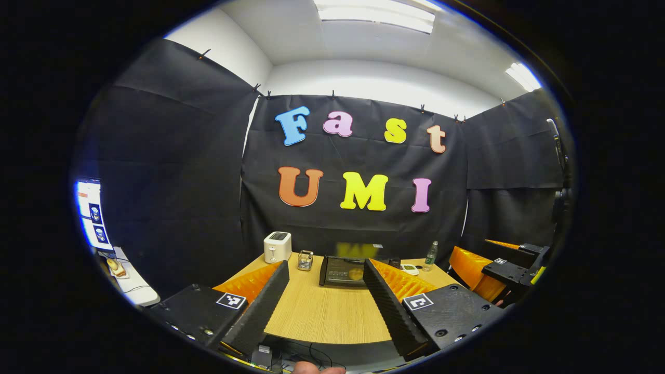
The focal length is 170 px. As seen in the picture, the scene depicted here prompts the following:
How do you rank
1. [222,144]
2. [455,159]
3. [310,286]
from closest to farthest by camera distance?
[310,286] → [222,144] → [455,159]

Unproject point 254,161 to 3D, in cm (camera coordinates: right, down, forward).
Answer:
(-52.0, -22.7, 101.0)

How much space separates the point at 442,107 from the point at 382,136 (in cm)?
78.2

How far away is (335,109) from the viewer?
44.10 inches

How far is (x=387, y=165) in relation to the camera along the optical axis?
42.76 inches

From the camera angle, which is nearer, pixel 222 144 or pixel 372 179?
pixel 222 144

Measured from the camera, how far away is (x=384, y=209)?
106.3 centimetres

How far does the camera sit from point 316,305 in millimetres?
452

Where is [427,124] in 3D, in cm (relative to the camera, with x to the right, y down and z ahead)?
(77.2, -61.4, 108.2)

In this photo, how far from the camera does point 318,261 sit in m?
0.839

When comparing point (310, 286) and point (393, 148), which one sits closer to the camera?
point (310, 286)

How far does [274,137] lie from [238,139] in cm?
25.8

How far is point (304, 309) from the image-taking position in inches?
16.38

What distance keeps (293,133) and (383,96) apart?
0.824 meters

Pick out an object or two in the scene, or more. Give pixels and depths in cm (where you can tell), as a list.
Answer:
- small glass jar (305,261)
- lit screen (91,213)
- wooden table (322,317)
- white toaster (276,246): 71.4 cm
- plastic bottle (431,256): 68.6 cm
- white side table (130,280)

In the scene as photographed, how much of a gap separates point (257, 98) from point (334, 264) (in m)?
1.420

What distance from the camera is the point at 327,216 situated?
3.496 ft

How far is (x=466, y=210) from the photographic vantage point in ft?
3.163
